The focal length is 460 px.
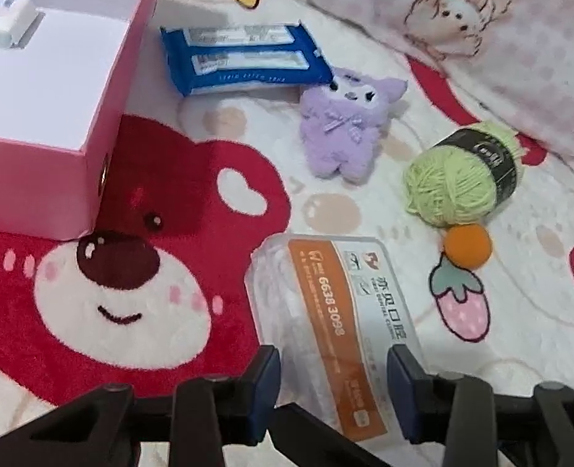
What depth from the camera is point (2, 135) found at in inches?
10.97

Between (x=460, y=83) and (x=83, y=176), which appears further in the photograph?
(x=460, y=83)

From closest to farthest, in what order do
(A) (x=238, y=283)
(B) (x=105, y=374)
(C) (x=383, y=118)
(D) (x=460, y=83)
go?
1. (B) (x=105, y=374)
2. (A) (x=238, y=283)
3. (C) (x=383, y=118)
4. (D) (x=460, y=83)

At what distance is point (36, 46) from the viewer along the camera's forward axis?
1.029 feet

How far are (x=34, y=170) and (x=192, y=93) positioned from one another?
0.546 feet

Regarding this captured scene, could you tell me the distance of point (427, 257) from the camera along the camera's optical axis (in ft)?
1.25

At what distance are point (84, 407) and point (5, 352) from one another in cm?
19.5

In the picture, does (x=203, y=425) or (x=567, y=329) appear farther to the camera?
(x=567, y=329)

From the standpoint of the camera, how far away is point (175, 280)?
293 mm

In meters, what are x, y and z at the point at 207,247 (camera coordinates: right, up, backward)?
(-0.054, -0.009, -0.312)

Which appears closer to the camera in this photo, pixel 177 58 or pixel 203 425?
pixel 203 425

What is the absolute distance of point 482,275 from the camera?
0.40 metres

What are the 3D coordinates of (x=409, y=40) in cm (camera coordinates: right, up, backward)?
(12.7, 20.8, -45.4)

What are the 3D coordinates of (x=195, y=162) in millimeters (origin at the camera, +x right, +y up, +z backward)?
(-67, 52, -334)

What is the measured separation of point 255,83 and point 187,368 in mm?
220

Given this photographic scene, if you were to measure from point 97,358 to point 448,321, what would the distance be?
0.882 ft

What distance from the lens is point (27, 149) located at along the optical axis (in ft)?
0.59

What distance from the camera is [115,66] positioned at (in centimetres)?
20.6

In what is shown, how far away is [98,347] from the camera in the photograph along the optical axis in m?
0.26

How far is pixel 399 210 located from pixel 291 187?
0.323 feet

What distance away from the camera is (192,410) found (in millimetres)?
86

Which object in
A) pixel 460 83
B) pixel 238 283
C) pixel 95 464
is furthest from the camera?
pixel 460 83
